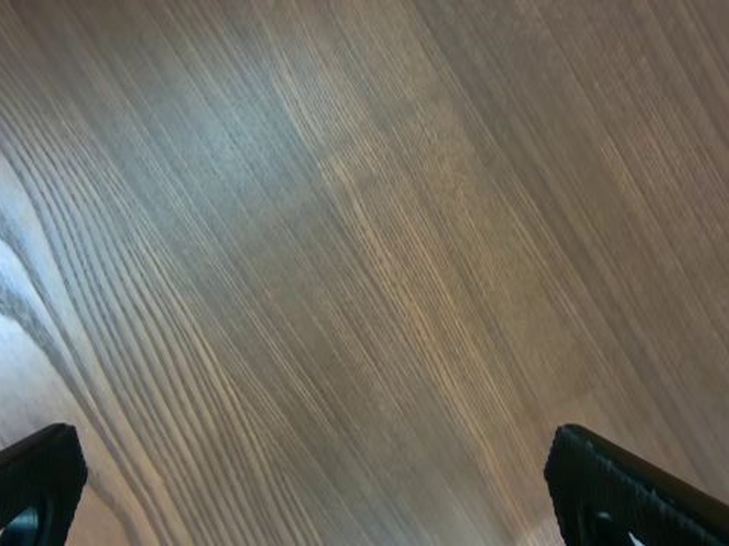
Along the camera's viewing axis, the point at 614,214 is 14 inches out.
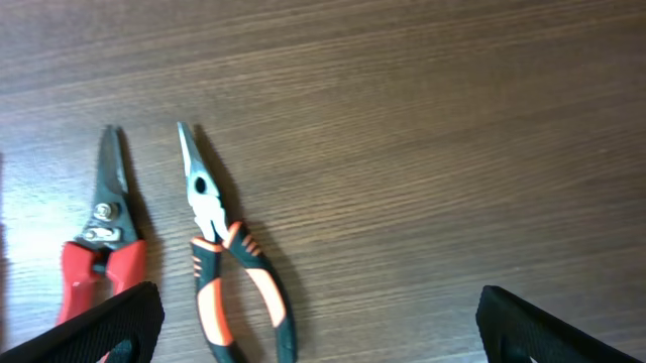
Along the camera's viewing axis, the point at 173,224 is 8 inches out.
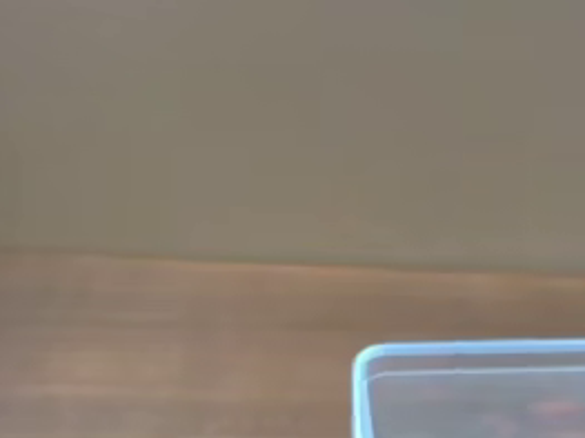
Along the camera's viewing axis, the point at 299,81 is 24 inches out.
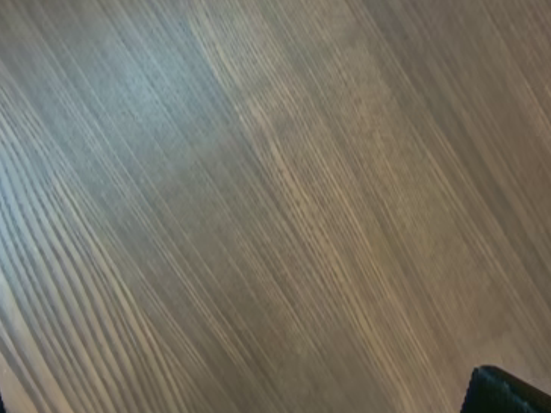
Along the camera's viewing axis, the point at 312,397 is 13 inches out.
